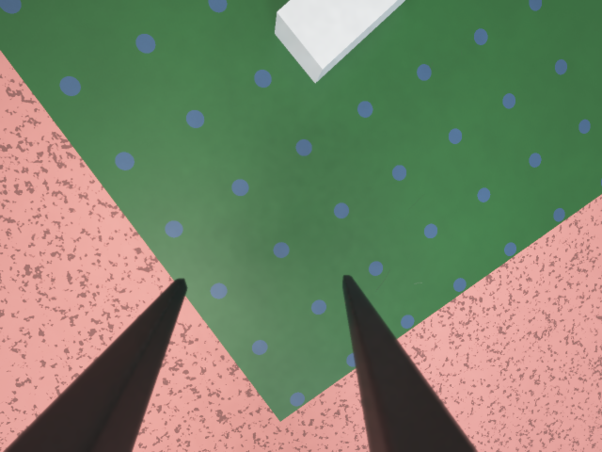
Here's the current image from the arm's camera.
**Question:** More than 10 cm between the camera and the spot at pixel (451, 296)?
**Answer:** yes

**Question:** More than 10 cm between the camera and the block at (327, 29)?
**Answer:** yes

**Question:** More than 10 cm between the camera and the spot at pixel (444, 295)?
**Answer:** yes

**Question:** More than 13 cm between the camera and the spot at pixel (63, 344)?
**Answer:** yes

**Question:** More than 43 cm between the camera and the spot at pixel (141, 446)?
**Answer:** no

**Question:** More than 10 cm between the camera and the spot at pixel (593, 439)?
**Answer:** yes

